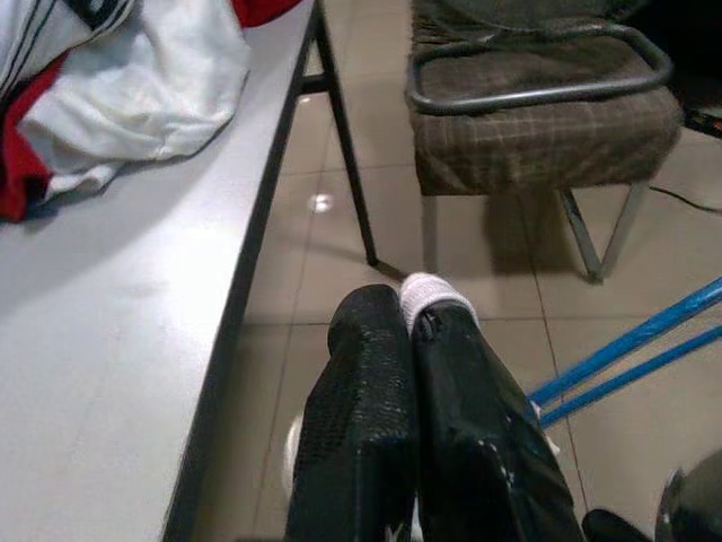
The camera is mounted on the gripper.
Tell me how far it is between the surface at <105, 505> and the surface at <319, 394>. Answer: 12.2 centimeters or so.
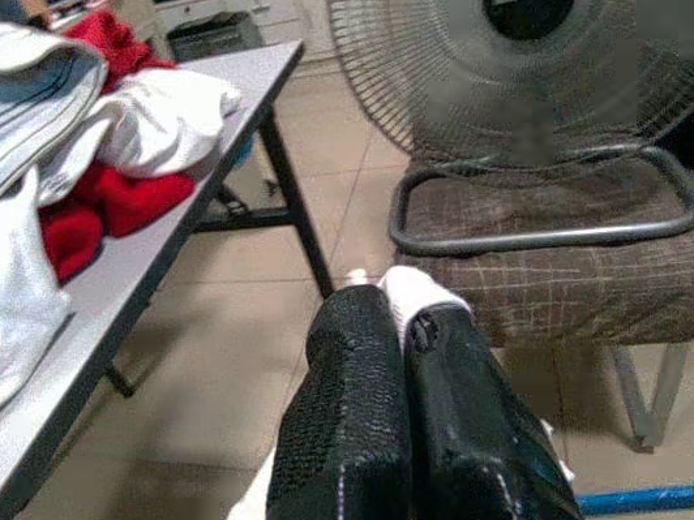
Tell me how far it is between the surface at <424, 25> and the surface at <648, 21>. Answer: 24.1 centimeters or so.
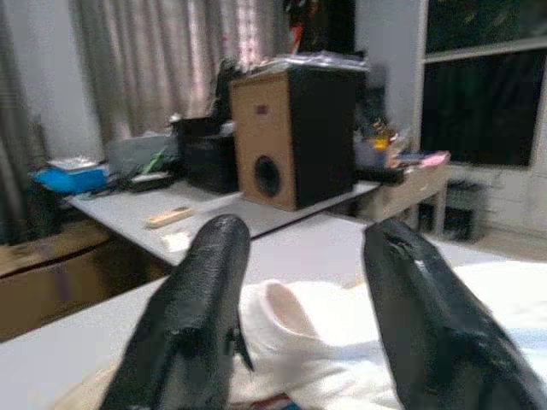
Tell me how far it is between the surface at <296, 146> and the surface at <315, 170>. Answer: 9.7 centimeters or so.
